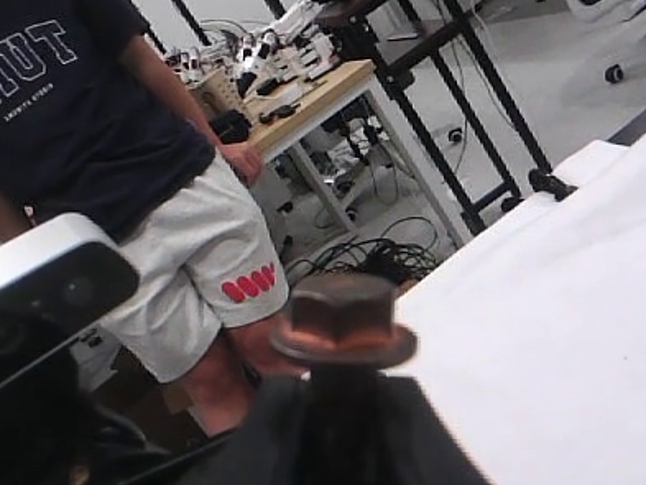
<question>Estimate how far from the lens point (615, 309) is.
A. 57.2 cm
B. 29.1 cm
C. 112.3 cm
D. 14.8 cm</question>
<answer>A</answer>
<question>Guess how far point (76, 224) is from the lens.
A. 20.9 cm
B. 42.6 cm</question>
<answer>A</answer>
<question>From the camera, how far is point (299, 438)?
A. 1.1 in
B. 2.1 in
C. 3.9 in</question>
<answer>C</answer>
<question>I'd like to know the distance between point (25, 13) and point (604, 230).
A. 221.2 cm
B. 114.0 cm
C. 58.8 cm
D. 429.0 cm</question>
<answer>B</answer>
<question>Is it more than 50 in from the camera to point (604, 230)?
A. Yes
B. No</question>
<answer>B</answer>
